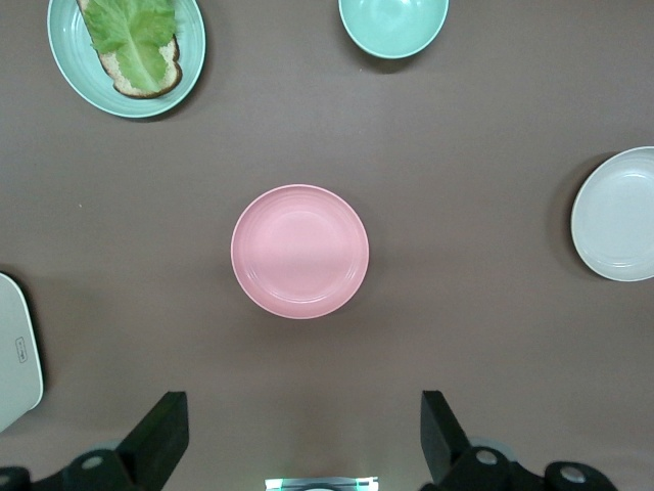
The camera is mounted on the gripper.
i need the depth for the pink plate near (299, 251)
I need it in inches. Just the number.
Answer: 23.4
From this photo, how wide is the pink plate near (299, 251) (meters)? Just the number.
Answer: 0.197
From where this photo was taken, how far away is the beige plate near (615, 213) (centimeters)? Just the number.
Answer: 57.9
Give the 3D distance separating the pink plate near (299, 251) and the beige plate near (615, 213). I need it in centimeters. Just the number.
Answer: 47.0
